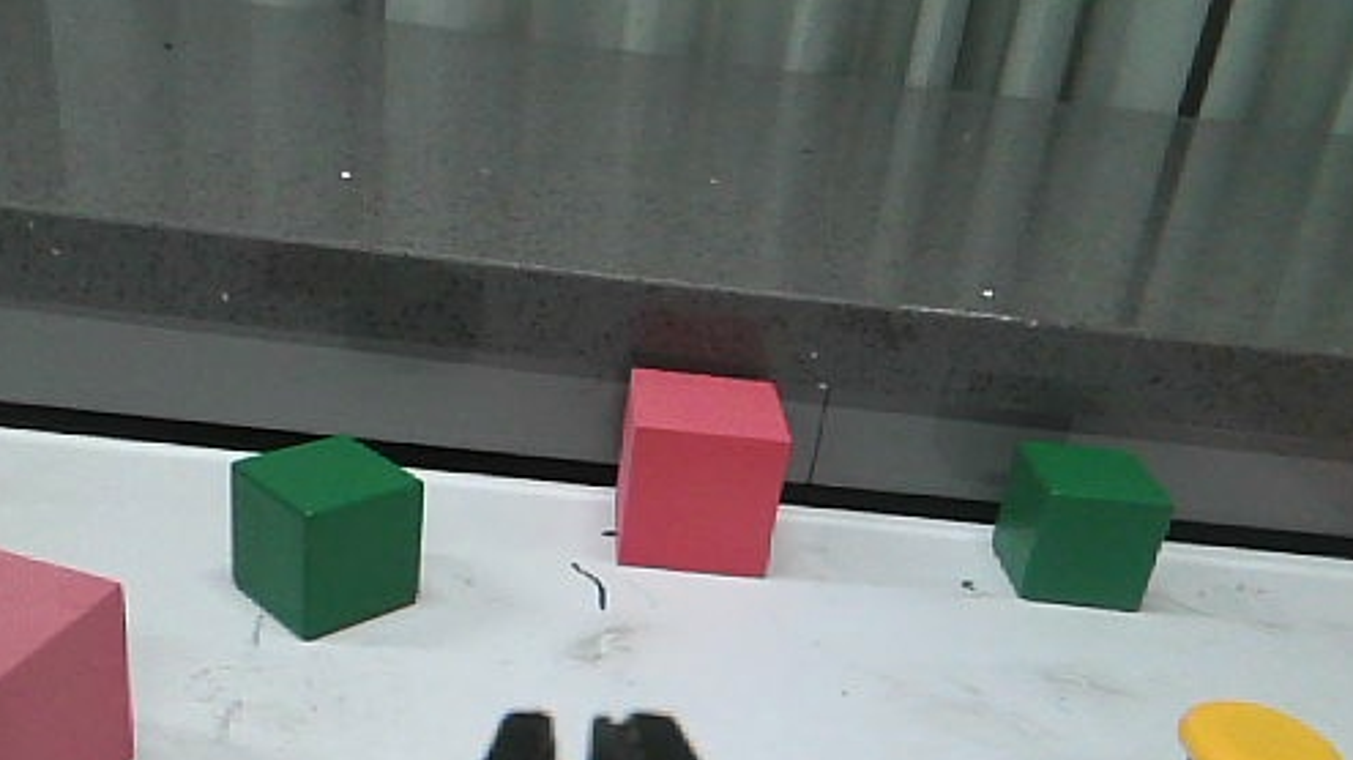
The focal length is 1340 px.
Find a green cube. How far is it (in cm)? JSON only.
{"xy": [323, 512], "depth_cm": 43.8}
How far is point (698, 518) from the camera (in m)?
0.516
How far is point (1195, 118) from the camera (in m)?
1.124
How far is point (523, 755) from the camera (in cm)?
11.3
